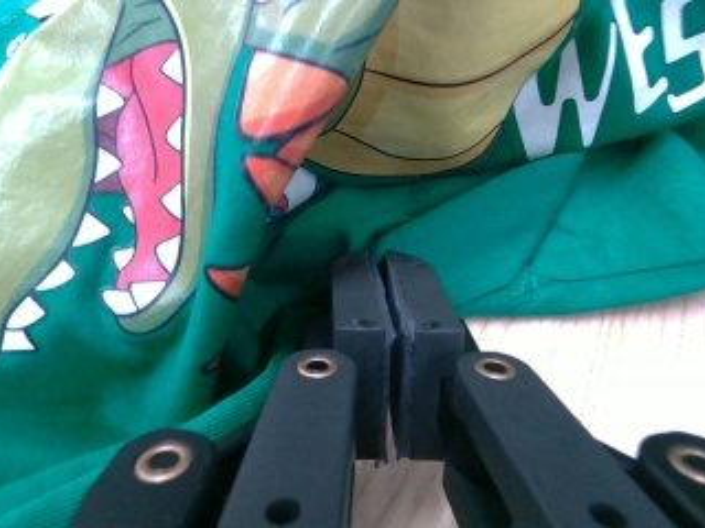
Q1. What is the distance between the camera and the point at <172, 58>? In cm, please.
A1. 8.0 cm.

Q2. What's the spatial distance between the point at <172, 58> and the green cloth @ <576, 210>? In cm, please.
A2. 10.7 cm.

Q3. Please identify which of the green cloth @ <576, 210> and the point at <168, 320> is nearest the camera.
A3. The point at <168, 320>.

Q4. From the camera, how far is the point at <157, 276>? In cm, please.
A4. 8.4 cm.

